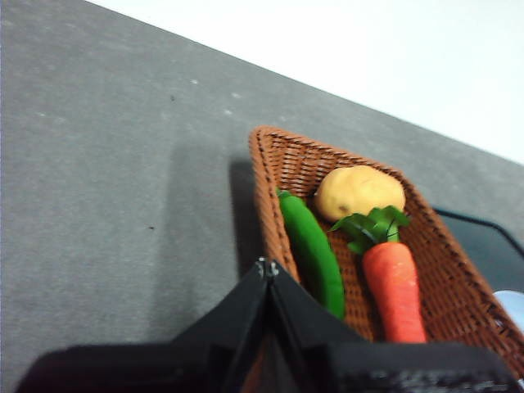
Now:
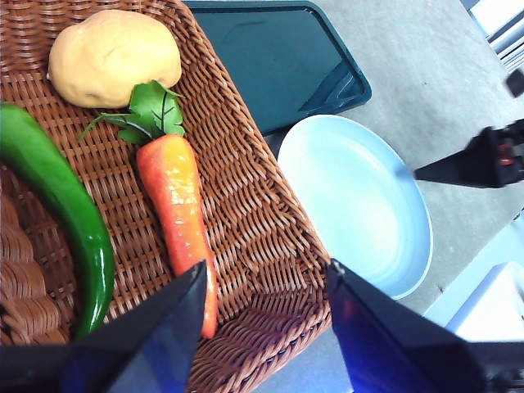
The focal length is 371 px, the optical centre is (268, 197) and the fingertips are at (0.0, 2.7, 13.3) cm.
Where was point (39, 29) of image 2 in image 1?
[313, 173]
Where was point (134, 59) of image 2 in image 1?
[379, 190]
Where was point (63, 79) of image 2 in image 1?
[328, 194]
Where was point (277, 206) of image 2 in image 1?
[495, 329]
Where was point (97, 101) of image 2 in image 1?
[344, 213]
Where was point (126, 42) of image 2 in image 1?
[376, 178]
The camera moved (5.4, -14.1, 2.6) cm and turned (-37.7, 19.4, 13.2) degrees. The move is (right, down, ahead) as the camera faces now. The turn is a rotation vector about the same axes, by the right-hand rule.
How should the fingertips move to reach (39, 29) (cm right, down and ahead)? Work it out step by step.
Same point in image 1: (313, 173)
Lens distortion: small
Without the rotation = (313, 173) rotated by (37.7, -19.4, -13.2) degrees = (129, -132)
Disparity in y = -132 - 29 = -161 px
Pixels from centre = -132 - 197 = -329 px
Depth = (focal length * move down - pixels from centre * move ahead) / disparity = (371 * (-14.1) - (-329) * 2.6) / (-161) = (-5231.1 - (-855.4)) / (-161) = -4375.7 / (-161) = 27.2 cm
Right of the camera = (x - centre x) * depth / focal length = (39 - 268) * 27.2 / 371 = -16.8 cm
Down from the camera = (y - centre y) * depth / focal length = (29 - 197) * 27.2 / 371 = -12.3 cm
Offset = (right, down, depth) - fingertips = (-16.8, -12.3, 27.2) - (0.0, 2.7, 13.3) = (-16.8, -15.0, 13.9) cm
Between the fingers? no
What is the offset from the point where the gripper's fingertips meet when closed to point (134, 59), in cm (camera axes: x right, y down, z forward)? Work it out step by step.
Same point in image 1: (379, 190)
Lens distortion: small
Without the rotation = (379, 190) rotated by (37.7, -19.4, -13.2) degrees = (219, -113)
Disparity in y = -113 - 59 = -172 px
Pixels from centre = -113 - 197 = -310 px
Depth = (focal length * move down - pixels from centre * move ahead) / disparity = (371 * (-14.1) - (-310) * 2.6) / (-172) = (-5231.1 - (-806)) / (-172) = -4425.1 / (-172) = 25.7 cm
Right of the camera = (x - centre x) * depth / focal length = (134 - 268) * 25.7 / 371 = -9.3 cm
Down from the camera = (y - centre y) * depth / focal length = (59 - 197) * 25.7 / 371 = -9.6 cm
Offset = (right, down, depth) - fingertips = (-9.3, -9.6, 25.7) - (0.0, 2.7, 13.3) = (-9.3, -12.3, 12.4) cm
Between the fingers? no
